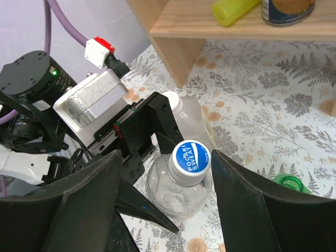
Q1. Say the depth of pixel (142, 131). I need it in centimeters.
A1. 22.6 centimeters

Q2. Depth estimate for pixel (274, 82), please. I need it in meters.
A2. 0.516 meters

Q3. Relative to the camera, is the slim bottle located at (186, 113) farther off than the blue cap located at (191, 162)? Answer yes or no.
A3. yes

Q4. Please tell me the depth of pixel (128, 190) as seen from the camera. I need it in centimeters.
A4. 20.0 centimeters

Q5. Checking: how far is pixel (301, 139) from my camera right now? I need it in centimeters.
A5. 43.4 centimeters

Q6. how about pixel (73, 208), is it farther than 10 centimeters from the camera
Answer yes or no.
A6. no

